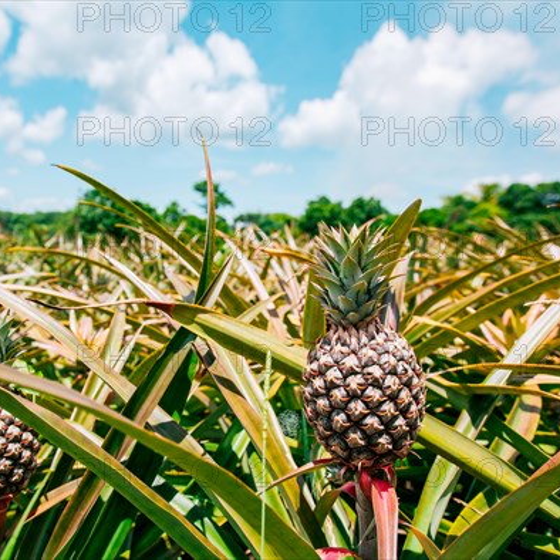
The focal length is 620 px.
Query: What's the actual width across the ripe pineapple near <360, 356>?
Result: The estimated width of the ripe pineapple near <360, 356> is 10.1 centimetres.
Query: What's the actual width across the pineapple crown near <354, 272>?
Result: The estimated width of the pineapple crown near <354, 272> is 7.8 centimetres.
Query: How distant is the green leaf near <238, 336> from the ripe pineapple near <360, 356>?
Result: Between the ripe pineapple near <360, 356> and the green leaf near <238, 336>, the distance is 15.1 centimetres.
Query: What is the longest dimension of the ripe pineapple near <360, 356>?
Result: From one end to the other, the ripe pineapple near <360, 356> is roughly 22.7 centimetres.
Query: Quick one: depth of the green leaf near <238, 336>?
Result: From the lens, the green leaf near <238, 336> is about 68.8 centimetres away.
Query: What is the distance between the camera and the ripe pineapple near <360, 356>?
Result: The photo places the ripe pineapple near <360, 356> at a depth of 58.7 centimetres.
